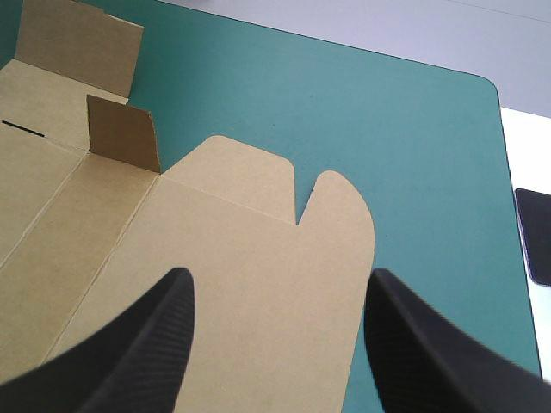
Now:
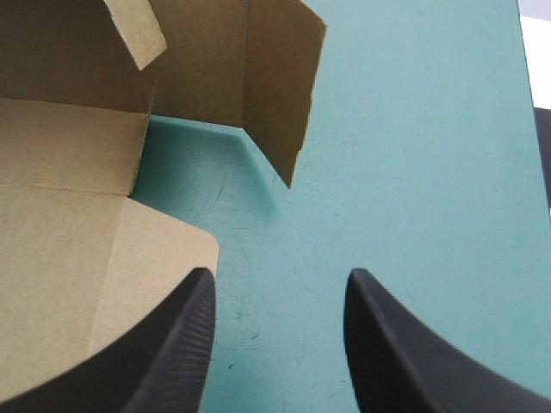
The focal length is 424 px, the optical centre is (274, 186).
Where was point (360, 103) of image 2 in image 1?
[356, 170]
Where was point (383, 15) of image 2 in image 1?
[378, 100]
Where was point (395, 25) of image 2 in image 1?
[388, 109]
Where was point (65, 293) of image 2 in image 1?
[86, 312]
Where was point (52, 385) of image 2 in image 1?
on the gripper
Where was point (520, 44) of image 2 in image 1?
[497, 131]
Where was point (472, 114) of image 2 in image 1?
[454, 186]
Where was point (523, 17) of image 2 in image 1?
[502, 110]
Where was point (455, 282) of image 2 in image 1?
hidden
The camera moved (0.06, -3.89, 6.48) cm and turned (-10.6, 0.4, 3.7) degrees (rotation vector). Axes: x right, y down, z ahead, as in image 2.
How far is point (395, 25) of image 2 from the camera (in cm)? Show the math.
Same point in image 1: (388, 109)
Lens distortion: small
With the camera's turn undone = (388, 109) rotated by (10.6, -0.4, -3.7) degrees = (383, 17)
Shift in x = 383 - 395 = -12 px
Pixels from centre = 383 - 274 = 109 px
Depth = (focal length * move right - pixels from centre * move ahead) / shift = (424 * 0.06 - 109 * 6.48) / (-12) = (25.44 - 706.32) / (-12) = -680.88 / (-12) = 56.7 cm
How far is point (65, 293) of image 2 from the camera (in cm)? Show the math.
Same point in image 1: (86, 312)
Lens distortion: small
With the camera's turn undone = (86, 312) rotated by (10.6, -0.4, -3.7) degrees = (96, 242)
Shift in y = 242 - 293 = -51 px
Pixels from centre = 242 - 186 = 56 px
Depth = (focal length * move down - pixels from centre * move ahead) / shift = (424 * (-3.89) - 56 * 6.48) / (-51) = (-1649.36 - 362.88) / (-51) = -2012.24 / (-51) = 39.5 cm
